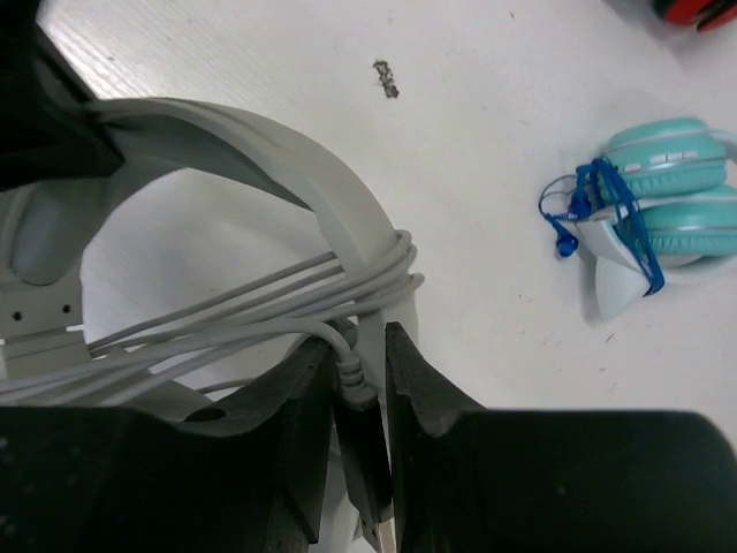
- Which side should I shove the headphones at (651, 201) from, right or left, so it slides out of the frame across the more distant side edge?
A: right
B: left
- A
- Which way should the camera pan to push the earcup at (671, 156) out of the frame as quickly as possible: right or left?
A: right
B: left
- B
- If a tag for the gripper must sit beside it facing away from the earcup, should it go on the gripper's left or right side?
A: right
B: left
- B
